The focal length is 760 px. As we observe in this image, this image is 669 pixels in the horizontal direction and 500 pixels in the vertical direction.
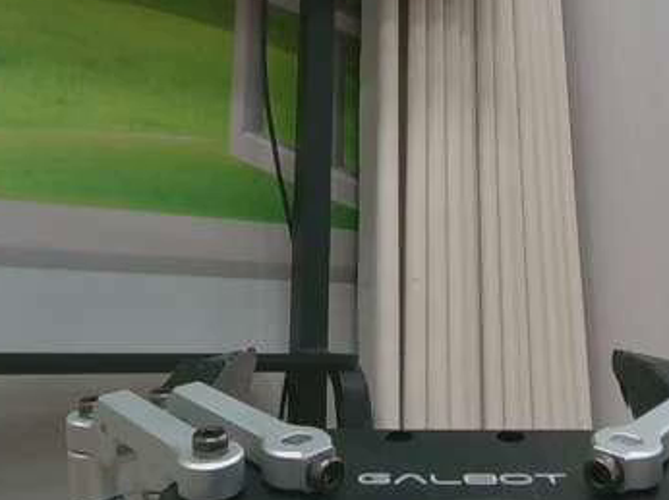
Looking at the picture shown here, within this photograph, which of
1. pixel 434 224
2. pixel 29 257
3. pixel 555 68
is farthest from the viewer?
pixel 555 68

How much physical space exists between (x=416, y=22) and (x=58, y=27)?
0.514 meters

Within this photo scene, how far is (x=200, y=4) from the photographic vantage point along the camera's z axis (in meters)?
1.138

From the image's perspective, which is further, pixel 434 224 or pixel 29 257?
pixel 434 224

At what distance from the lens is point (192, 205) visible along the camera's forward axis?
110.2 cm

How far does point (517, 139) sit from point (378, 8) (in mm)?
303

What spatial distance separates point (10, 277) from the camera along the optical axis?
99.6cm

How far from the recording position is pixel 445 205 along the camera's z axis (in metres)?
1.113

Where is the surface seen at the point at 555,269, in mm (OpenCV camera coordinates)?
(352, 31, 1182)

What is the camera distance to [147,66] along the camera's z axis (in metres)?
1.095

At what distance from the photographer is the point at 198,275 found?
1.097 metres

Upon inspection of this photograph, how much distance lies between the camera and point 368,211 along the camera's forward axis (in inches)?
44.21

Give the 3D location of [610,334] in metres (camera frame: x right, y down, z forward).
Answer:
(0.438, 0.135, 1.179)

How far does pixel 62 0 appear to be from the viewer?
105.5cm

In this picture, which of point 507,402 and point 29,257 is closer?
point 29,257

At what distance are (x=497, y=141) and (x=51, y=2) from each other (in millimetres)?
680

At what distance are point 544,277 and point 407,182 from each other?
27.2cm

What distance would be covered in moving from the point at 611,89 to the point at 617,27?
0.104m

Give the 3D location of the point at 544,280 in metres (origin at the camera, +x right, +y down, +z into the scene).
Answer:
(0.330, 0.048, 1.169)

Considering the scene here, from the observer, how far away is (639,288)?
113.4cm

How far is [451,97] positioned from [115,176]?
1.660 ft

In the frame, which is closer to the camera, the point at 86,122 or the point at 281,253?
the point at 86,122

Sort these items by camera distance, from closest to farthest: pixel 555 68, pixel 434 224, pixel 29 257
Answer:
pixel 29 257 → pixel 434 224 → pixel 555 68
